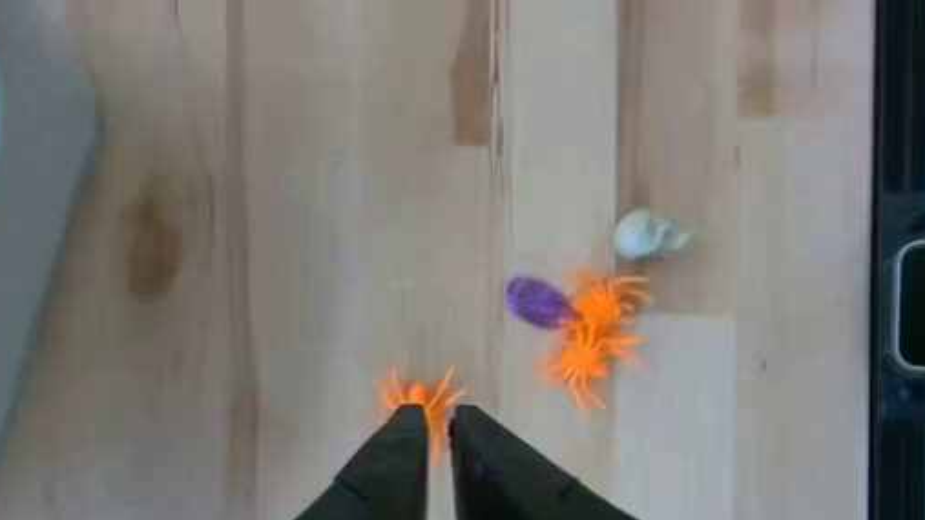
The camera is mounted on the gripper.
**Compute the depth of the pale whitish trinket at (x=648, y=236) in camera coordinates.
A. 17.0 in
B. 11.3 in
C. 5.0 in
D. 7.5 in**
D. 7.5 in

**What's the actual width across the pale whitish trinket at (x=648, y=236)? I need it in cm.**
2.0 cm

